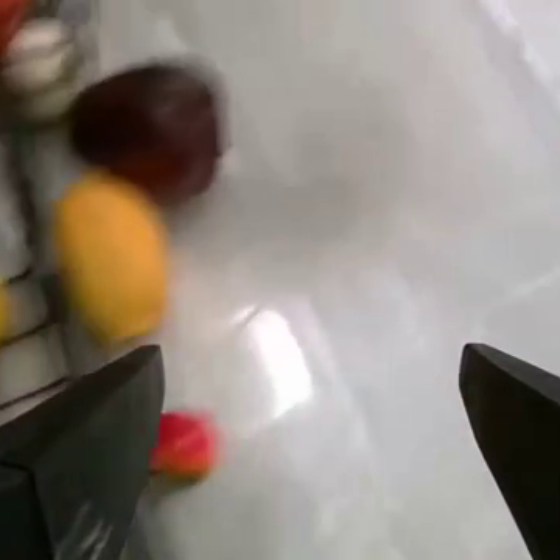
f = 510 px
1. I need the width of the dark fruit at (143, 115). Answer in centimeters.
7.2cm
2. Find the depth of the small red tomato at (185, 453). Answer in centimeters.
21.5cm
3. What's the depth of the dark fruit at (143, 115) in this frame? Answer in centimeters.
23.4cm
